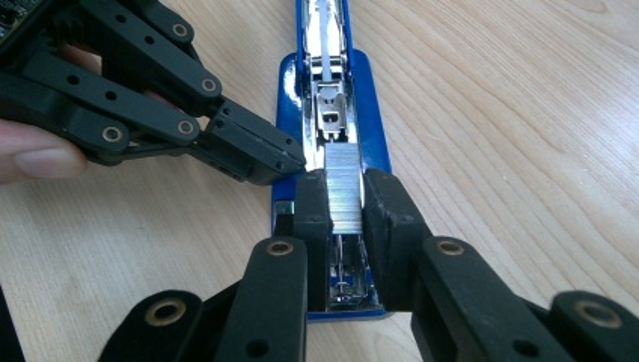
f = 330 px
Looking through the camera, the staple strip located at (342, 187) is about 100mm away.
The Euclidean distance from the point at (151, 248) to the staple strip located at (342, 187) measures 105mm.
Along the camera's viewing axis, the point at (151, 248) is 153mm out.
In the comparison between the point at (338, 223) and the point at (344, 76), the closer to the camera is the point at (338, 223).
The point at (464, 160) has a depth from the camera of 164mm.
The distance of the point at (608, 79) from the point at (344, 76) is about 151mm.
